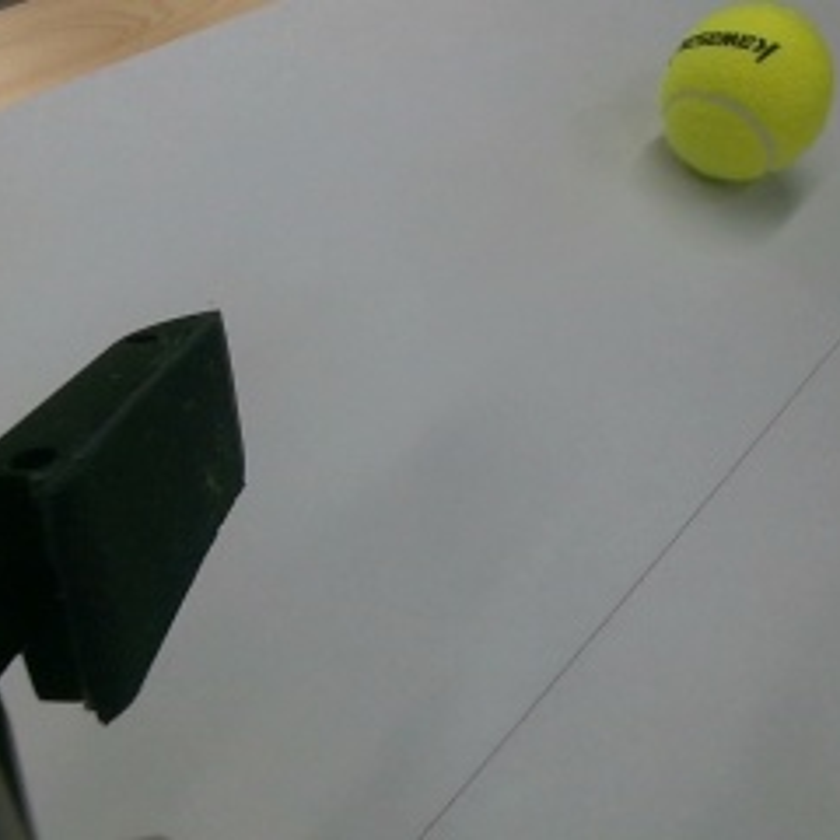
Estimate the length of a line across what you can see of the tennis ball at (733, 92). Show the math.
Real size ≈ 6.2 cm
Edges: (663, 92), (831, 92)
Size in the image = 831 - 663 = 168 px
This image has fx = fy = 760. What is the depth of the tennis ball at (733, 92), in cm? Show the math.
Depth = focal length × real size / size in the image = 760 × 6.2 / 168 = 28.0 cm
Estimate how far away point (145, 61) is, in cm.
32.6
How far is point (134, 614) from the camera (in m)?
0.076
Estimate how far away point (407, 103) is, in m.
0.329
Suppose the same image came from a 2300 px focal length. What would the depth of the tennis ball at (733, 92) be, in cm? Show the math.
Depth = focal length × real size / size in the image = 2300 × 6.2 / 168 = 84.9 cm
